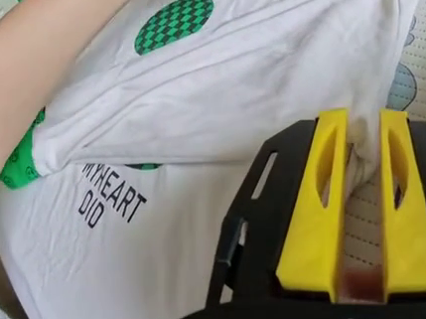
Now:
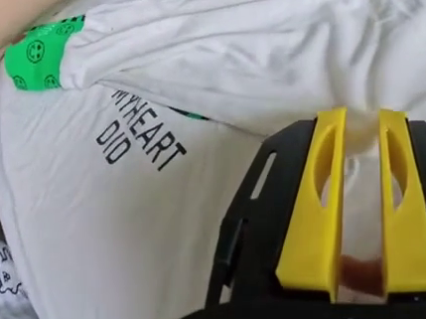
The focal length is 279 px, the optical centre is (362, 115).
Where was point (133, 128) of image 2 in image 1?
[103, 192]
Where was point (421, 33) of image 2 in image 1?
[332, 31]
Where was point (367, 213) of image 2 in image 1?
hidden
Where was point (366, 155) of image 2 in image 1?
hidden
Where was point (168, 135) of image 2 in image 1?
[130, 190]
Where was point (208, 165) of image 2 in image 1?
[163, 206]
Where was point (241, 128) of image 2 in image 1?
[187, 163]
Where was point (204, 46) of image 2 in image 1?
[145, 104]
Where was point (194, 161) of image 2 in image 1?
[153, 206]
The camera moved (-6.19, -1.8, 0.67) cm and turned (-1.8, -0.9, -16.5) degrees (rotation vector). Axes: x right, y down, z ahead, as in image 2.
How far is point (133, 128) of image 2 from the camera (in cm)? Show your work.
In image 1: (103, 192)
Lens distortion: too large to triangulate
Depth by eye ≈ 20.6 cm
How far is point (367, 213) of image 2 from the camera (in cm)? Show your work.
In image 1: hidden, so can't triangulate
Depth by eye ≈ 18.9 cm
